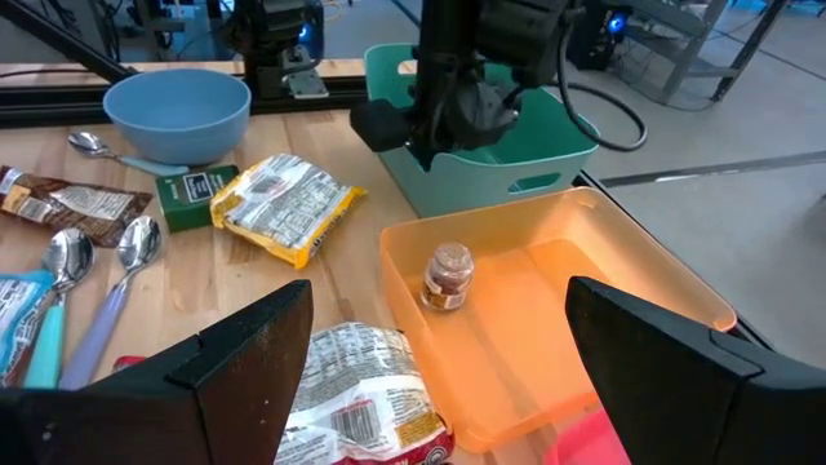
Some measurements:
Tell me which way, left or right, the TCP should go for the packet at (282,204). Left
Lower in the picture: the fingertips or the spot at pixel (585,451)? The spot at pixel (585,451)
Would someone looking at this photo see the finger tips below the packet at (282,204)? Yes
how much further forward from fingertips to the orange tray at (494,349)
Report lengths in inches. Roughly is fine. 8 in
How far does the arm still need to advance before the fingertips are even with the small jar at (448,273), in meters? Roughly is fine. 0.22 m
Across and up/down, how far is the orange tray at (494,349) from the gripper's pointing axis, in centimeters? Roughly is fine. 6 cm right, 17 cm down
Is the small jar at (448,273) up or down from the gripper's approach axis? Down
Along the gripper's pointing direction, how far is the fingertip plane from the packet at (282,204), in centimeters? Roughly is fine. 30 cm
